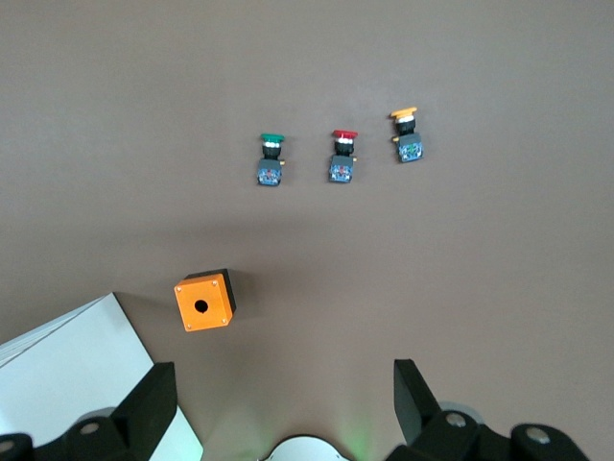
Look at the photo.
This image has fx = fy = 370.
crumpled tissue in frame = no
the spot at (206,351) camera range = 668 mm
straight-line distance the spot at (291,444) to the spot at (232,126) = 576 mm
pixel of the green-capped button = (271,158)
